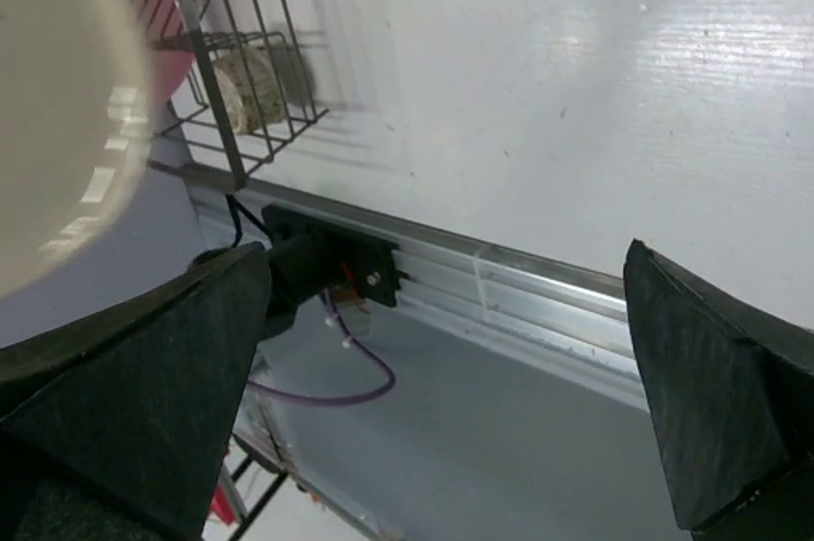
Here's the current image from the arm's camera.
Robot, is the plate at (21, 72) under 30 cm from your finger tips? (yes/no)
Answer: Yes
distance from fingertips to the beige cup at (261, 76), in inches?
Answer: 16.0 in
